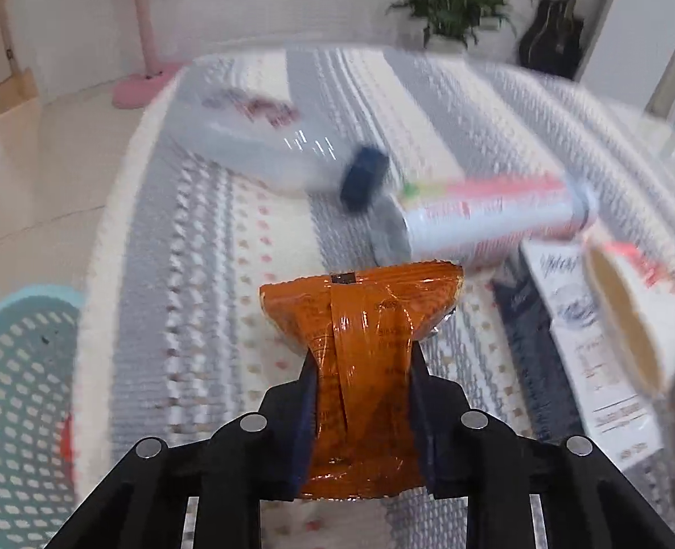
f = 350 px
the guitar near [554, 35] range from camera	128.8 centimetres.
closest between the pink coat stand near [144, 35] and the striped tablecloth near [229, 257]	The striped tablecloth.
the dark blue cap near [365, 177] depth from viewpoint	19.6 centimetres.
the point at [215, 12]/the point at [210, 265] closer to camera	The point at [210, 265].
greater camera distance (the point at [466, 281], the white carton near [593, 348])	The point at [466, 281].
direct distance the pink coat stand near [144, 35]–the dark blue cap near [365, 177]	131.8 centimetres.
